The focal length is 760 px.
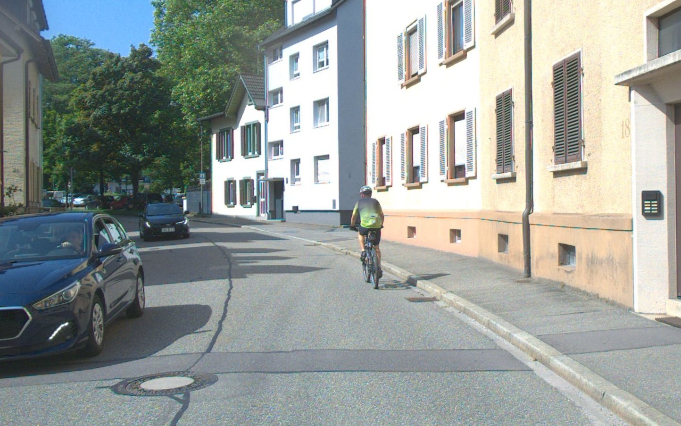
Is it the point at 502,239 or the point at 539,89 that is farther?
the point at 502,239

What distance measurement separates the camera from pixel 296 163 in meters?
43.4

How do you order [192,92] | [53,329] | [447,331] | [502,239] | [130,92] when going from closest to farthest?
[53,329]
[447,331]
[502,239]
[130,92]
[192,92]

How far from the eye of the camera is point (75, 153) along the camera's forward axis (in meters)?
65.8

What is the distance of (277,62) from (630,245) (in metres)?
37.3

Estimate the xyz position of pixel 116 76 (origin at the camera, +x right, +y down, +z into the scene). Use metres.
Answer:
(-19.18, -11.13, 66.52)

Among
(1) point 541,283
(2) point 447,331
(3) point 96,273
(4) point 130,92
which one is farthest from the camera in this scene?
(4) point 130,92

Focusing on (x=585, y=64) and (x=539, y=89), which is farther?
(x=539, y=89)

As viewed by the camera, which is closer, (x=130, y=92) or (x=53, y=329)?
(x=53, y=329)

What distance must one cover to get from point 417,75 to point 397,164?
329cm

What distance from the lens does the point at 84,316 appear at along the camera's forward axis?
800 cm

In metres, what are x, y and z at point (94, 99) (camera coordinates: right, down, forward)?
(-19.69, -8.69, 62.48)

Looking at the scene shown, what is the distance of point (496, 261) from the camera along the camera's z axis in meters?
15.5

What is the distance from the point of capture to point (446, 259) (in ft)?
55.2

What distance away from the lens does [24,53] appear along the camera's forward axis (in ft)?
87.8

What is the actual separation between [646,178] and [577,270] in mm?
2459

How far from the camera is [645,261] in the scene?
8923 millimetres

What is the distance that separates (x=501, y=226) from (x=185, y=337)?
816cm

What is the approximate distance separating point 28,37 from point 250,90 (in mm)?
21262

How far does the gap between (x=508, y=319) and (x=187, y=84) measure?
58.8 metres

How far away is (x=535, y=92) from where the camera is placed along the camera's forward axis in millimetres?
13063

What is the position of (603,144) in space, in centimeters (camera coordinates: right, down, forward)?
(359, -89, 1017)

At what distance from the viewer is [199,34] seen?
6352 cm
